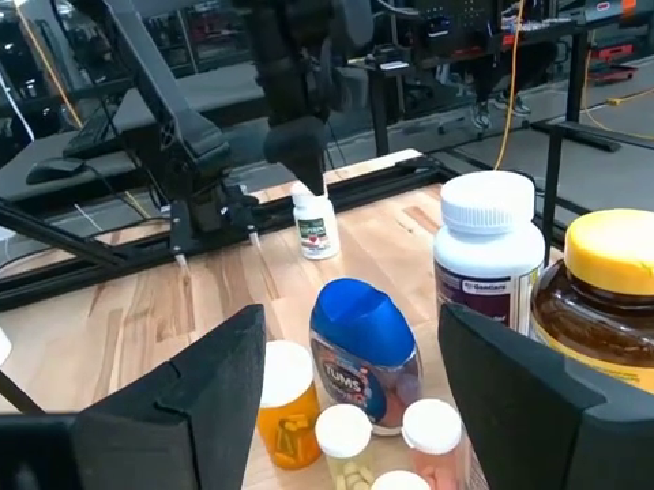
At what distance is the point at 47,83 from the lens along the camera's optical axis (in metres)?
3.041

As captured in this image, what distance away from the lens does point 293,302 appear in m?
0.481

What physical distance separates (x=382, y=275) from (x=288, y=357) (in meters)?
0.263

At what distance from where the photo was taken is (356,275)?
1.660ft

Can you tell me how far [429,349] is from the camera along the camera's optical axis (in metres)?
0.340

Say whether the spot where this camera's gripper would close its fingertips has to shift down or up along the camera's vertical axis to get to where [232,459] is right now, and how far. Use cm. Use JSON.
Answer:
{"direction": "down", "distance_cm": 1.9}

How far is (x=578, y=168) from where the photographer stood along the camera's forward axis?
256.4 cm

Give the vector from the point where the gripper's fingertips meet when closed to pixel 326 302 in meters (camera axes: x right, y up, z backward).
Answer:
(-0.009, -0.014, -0.140)

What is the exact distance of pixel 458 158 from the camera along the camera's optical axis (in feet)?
9.890

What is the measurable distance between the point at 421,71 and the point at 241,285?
1.994 meters

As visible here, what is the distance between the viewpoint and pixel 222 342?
0.081 meters

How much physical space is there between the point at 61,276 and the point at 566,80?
4.093 m

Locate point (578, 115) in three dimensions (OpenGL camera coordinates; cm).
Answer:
(166.2, 86.1, -293.3)

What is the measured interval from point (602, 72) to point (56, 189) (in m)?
4.163

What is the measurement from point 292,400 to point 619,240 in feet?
0.548

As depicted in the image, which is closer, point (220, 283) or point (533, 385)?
point (533, 385)

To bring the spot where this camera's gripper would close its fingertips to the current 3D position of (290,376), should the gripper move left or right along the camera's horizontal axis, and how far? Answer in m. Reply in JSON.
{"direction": "left", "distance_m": 0.028}

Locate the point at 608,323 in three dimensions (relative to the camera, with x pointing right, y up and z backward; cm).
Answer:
(11.2, -3.1, -17.6)

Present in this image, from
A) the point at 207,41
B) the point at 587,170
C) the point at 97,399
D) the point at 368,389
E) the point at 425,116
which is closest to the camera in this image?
the point at 368,389

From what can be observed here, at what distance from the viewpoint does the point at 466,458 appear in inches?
8.13

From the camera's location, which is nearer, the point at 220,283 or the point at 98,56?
the point at 220,283

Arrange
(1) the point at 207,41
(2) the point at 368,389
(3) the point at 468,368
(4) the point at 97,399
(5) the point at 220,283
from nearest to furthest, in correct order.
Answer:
(3) the point at 468,368
(2) the point at 368,389
(4) the point at 97,399
(5) the point at 220,283
(1) the point at 207,41

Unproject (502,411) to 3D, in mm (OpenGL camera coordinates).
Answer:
(31, -29, -77)

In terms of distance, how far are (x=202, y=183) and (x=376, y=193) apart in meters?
0.258

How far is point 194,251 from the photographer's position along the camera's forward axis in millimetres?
606

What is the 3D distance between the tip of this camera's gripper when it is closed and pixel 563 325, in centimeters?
12.1

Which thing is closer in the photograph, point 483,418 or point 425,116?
point 483,418
